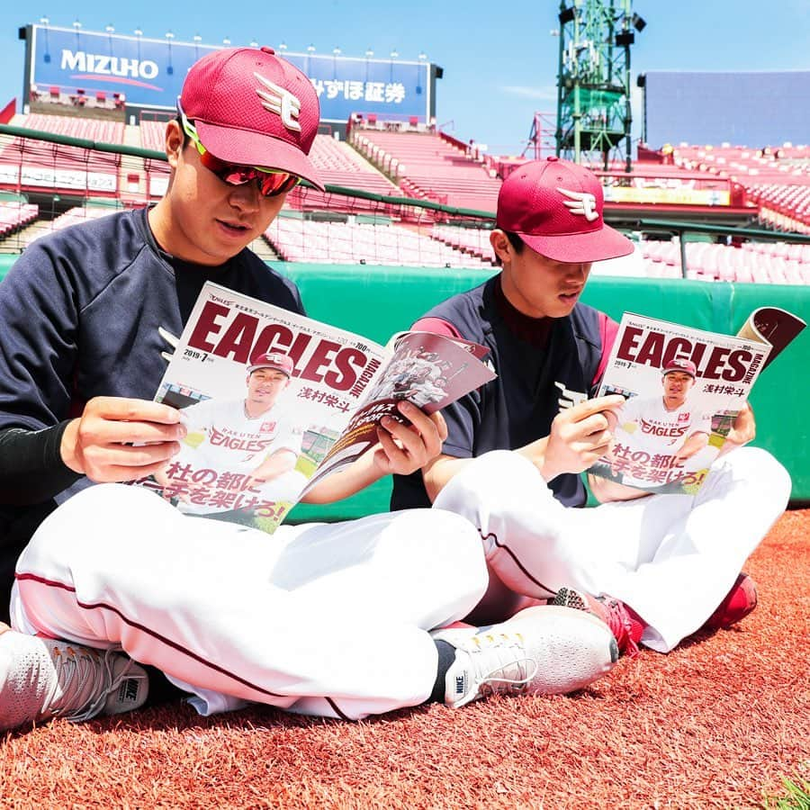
Input: Now find how far the sunglasses on cap brim at <238, 169> is from the eagles magazine at <287, 403>. Give it in feet. Format: JSON
Output: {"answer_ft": 1.0}
Input: What distance is there between the surface at <229, 589> and the crimson baseball cap at <254, 110>, in feet? Format: JSON
Output: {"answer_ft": 2.0}
Input: What distance separates the sunglasses on cap brim at <238, 169> from the camera, in feet? Format: JSON
Output: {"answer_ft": 5.6}
Input: Estimate the distance between the camera and the eagles magazine at <287, 403>. Give it in feet. Format: JSON
Output: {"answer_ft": 5.5}
Input: how far is the surface at <112, 562> from the white nike sneaker at <528, 654> in real life
Give it in feet. Format: JSON
Output: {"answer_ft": 1.9}
Input: how far away is the surface at <296, 571> from the camera in this shot
Give it in feet. Format: JSON
Output: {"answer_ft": 6.1}
Input: Could you check which is nearer to the camera, the white nike sneaker at <528, 654> or the surface at <112, 562>? Format: JSON
Output: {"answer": "surface at <112, 562>"}
Input: Quick one: depth of the crimson baseball cap at <254, 110>, in feet? Format: JSON
Output: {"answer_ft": 5.7}
